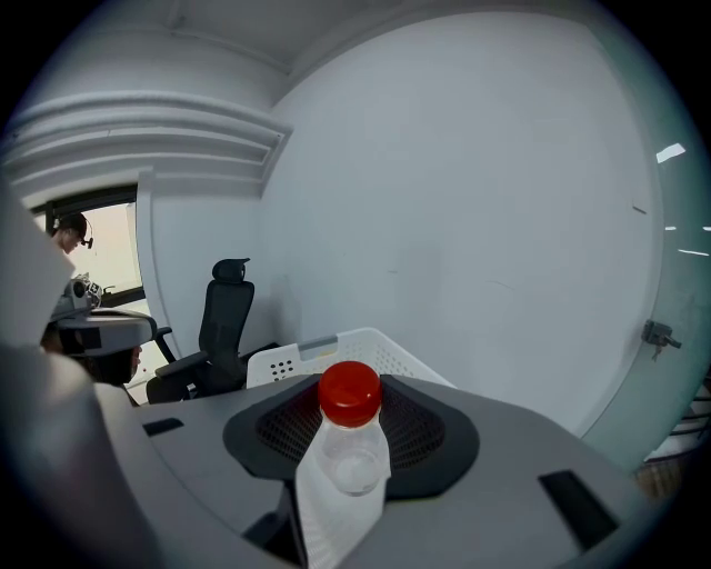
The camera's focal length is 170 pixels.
distance between the spot at pixel (343, 251) and the red cap at (350, 393):
33 inches
distance between the spot at pixel (434, 142) and the spot at pixel (440, 230):
14 inches
distance between the spot at pixel (264, 145) and the spot at pixel (431, 329):
69 inches
distance between the spot at pixel (229, 307) and the spot at pixel (337, 398):
43 inches
additional distance the spot at pixel (434, 142) beyond the red cap at (350, 393):
16 inches
